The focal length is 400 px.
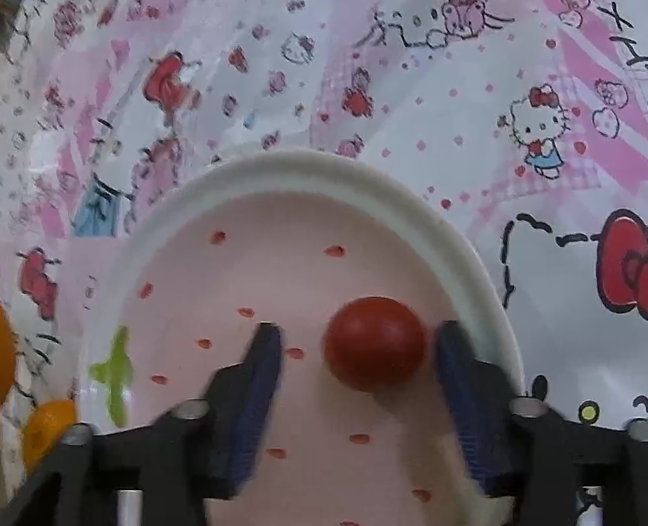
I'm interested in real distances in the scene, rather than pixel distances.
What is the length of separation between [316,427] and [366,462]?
0.024 meters

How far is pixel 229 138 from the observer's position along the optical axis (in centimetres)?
19.2

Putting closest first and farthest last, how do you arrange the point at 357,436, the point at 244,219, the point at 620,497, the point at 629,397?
the point at 620,497 → the point at 629,397 → the point at 357,436 → the point at 244,219

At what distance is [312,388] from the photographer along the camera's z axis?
154 millimetres

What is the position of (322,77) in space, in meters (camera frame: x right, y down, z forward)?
(-0.002, -0.087, 0.175)

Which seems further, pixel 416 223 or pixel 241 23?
pixel 241 23

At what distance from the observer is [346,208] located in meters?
0.150

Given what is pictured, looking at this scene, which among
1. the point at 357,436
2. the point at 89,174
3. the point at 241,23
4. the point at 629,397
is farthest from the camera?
the point at 89,174

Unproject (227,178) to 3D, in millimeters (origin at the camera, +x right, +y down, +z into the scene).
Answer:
(-42, -37, 170)

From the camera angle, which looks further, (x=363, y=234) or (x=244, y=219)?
(x=244, y=219)

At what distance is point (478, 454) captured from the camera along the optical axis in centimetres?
6.6

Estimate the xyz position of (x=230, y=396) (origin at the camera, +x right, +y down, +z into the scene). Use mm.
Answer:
(-22, 31, 88)

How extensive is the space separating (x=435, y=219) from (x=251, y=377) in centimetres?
7.3

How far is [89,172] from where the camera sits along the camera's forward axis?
234mm

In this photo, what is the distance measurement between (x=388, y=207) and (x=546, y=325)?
0.067 meters

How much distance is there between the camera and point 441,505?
11.0 centimetres

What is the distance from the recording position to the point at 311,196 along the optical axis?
0.157m

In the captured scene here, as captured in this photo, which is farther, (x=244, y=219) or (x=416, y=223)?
(x=244, y=219)

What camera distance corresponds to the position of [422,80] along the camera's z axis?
15.7 centimetres

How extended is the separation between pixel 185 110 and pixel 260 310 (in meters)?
0.124

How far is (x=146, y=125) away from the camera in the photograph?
0.729 feet

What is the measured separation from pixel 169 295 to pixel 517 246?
0.514 ft

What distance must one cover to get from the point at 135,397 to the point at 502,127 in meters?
0.209
